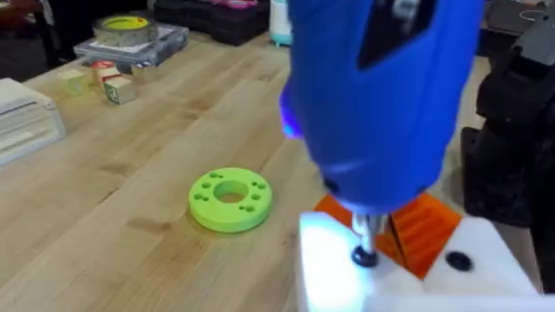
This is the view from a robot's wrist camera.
Q1. Please identify which of the spot at <64, 84> and the spot at <500, 201> is nearest the camera.
A1. The spot at <500, 201>

Q2. Find the real distance, not the image one, between the spot at <65, 245> and the spot at <64, 84>. A rough figure will do.
A2. 328 mm

Q3. Camera distance of the spot at <254, 152>? A rough figure will do.
A3. 486 mm

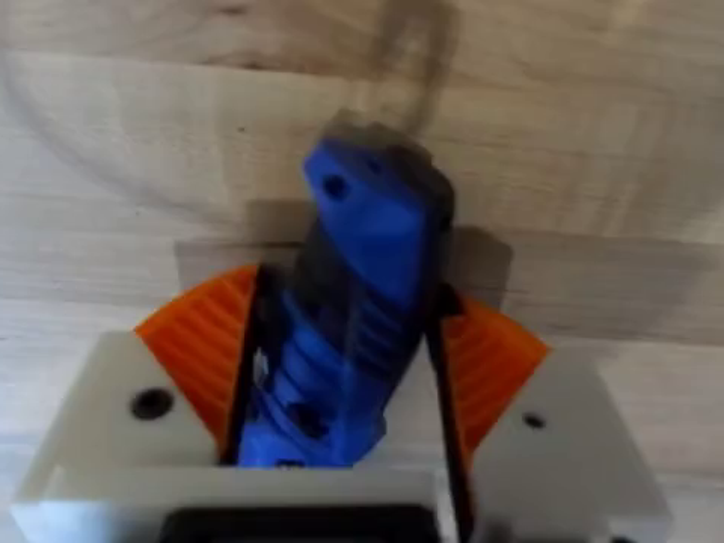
Q4. Please identify which of the spot at <82, 352> and the spot at <432, 101> is nearest the camera.
A4. The spot at <432, 101>

Q5. Find the real distance, not the image one, between the spot at <616, 47> and the spot at <507, 79>. A rough figure will do.
A5. 30 mm

Q6. Camera distance of the spot at <325, 205>? A rough figure will do.
A6. 166 mm

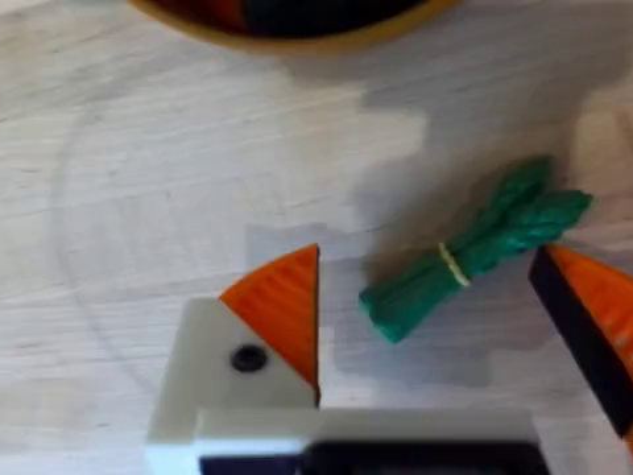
Q7. Please identify which of the spot at <537, 95> and the spot at <191, 27> is nearest the camera.
A7. The spot at <191, 27>

Q8. Find the real distance, not the image one, between the spot at <116, 317> and the spot at <133, 29>. A rough figure will do.
A8. 141 mm

Q9. Camera distance of the spot at <629, 85>? A rough figure will do.
A9. 189 mm

